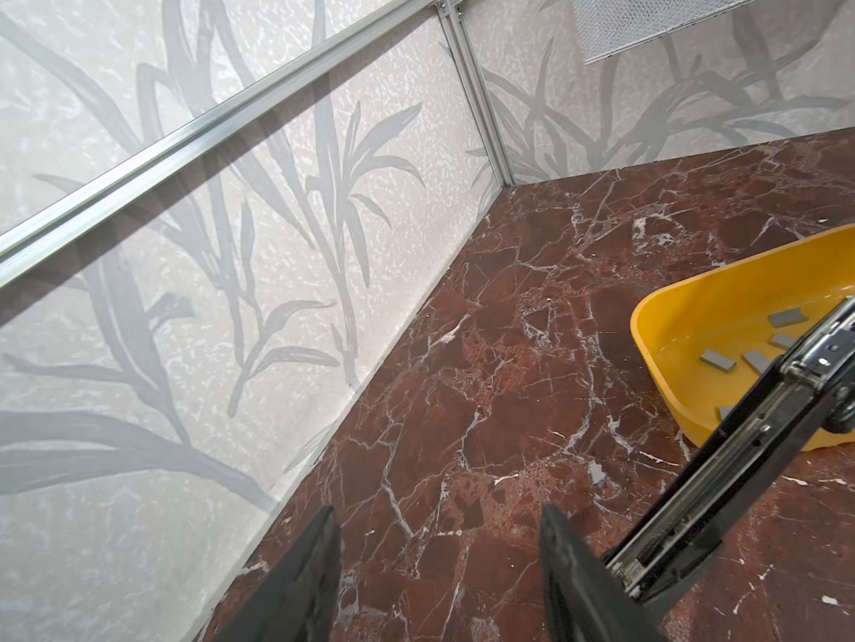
Question: Still short of the yellow tray at <648, 317> after the jaws advance 26 inches straight ahead?
(A) No (B) Yes
Answer: A

Question: Would you need to slide right to line up with the yellow tray at <648, 317>?
(A) Yes (B) No
Answer: A

